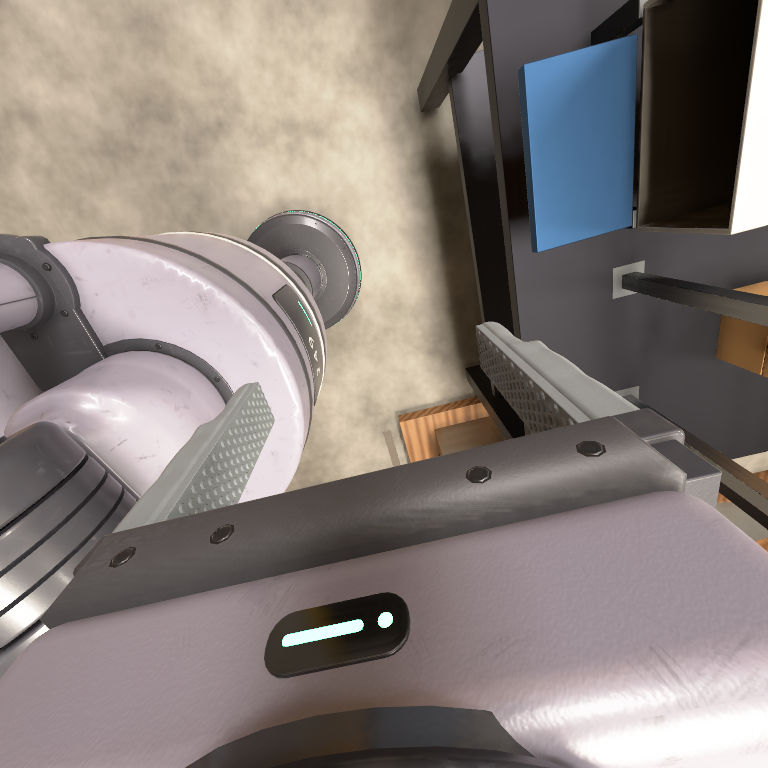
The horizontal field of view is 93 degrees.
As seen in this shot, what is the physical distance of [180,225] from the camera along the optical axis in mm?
1432

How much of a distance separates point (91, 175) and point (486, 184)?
1.428 metres

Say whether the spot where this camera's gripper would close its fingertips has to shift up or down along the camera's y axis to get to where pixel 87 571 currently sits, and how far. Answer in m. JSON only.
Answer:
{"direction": "down", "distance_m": 0.041}

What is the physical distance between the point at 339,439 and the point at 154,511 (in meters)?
1.792

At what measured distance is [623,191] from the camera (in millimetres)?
598

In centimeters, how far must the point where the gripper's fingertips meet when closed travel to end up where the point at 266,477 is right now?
26.9

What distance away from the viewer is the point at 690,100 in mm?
548

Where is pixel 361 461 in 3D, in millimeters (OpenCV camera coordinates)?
(-119, 411, 1931)

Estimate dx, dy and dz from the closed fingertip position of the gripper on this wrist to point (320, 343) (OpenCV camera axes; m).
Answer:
(-0.086, -0.055, 0.346)

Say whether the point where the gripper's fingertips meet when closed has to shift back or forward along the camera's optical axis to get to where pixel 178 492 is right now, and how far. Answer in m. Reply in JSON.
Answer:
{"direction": "back", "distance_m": 0.077}

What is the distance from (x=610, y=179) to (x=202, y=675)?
2.497ft

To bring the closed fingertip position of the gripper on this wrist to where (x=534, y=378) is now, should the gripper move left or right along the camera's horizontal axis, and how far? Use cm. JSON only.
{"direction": "right", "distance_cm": 5.5}

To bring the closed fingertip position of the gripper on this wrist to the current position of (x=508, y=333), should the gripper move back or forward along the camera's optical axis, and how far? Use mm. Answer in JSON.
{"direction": "back", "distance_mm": 28}

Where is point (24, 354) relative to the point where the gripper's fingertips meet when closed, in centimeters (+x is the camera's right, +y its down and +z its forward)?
(-31.3, -2.2, 13.9)

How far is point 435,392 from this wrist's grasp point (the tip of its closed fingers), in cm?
162.0

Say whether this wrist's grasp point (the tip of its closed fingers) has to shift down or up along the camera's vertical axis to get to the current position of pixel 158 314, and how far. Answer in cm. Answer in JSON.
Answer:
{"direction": "up", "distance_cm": 5.7}

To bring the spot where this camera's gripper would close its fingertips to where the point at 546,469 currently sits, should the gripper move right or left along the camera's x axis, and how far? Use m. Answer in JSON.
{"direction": "right", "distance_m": 0.035}

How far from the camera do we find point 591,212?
1.982 feet

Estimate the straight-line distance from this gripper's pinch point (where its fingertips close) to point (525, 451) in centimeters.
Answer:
12.2

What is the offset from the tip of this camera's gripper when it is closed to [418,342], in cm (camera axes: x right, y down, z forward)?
(16.5, -18.6, 149.0)
